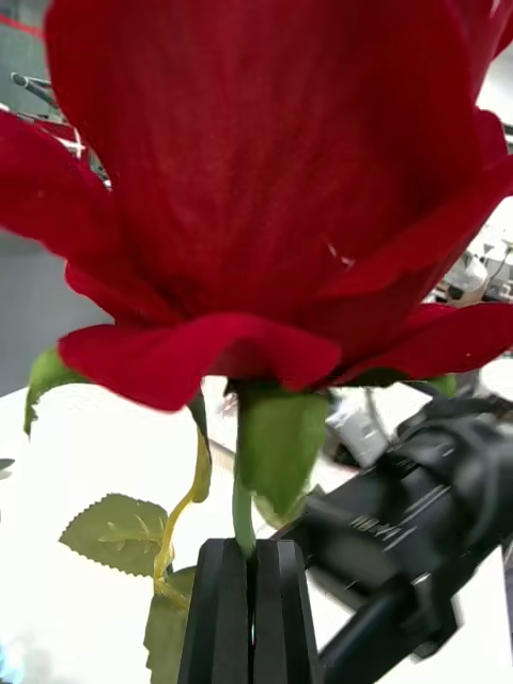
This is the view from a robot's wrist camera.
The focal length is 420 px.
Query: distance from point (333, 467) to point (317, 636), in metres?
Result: 0.266 m
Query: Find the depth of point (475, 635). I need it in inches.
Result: 18.4 in
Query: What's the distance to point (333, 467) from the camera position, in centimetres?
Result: 65.9 cm
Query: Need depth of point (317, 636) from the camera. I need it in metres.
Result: 0.422 m
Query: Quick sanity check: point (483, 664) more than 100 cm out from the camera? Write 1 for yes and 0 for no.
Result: 0
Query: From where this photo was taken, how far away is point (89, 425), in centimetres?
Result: 61.7 cm
